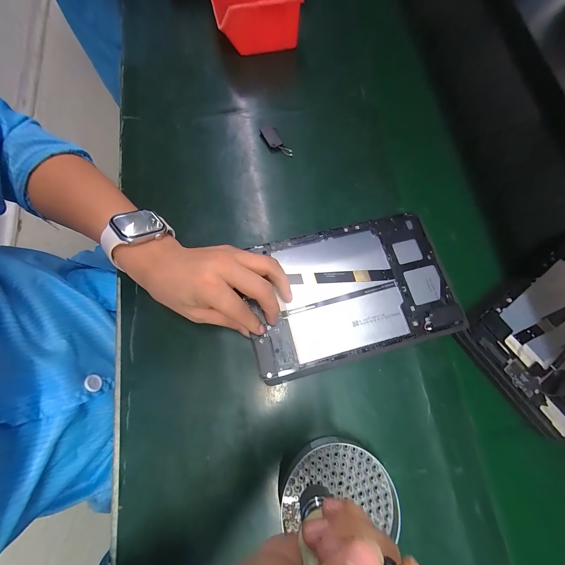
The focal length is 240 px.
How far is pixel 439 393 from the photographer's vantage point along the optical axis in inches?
11.12

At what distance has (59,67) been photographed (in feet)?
3.533

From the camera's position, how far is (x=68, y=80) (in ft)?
3.657

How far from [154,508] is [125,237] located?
274mm

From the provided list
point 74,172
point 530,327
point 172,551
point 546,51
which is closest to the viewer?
point 172,551

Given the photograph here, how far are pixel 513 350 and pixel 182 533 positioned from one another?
40.6 centimetres

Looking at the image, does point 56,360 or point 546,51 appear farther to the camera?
point 546,51

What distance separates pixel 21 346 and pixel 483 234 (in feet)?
5.469

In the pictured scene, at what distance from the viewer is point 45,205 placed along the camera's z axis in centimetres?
25.5

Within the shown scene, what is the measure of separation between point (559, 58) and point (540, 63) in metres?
0.054

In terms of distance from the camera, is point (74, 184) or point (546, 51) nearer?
point (74, 184)

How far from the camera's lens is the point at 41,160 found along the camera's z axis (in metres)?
0.244

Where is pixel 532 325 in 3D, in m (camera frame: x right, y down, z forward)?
(0.299, 0.051, 0.283)

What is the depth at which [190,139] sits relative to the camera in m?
0.353

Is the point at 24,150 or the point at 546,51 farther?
the point at 546,51

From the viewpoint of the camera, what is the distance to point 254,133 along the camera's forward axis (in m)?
0.356

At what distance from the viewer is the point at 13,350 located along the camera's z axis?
0.234m

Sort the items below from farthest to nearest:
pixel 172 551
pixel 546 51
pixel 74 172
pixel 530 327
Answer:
1. pixel 546 51
2. pixel 530 327
3. pixel 74 172
4. pixel 172 551

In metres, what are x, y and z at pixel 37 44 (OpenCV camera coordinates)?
(-1.058, -1.026, 1.023)

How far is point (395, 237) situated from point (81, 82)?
1605mm

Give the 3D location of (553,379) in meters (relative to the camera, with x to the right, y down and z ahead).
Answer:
(0.302, 0.108, 0.264)

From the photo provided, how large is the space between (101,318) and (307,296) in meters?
0.269

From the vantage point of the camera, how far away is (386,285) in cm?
28.1
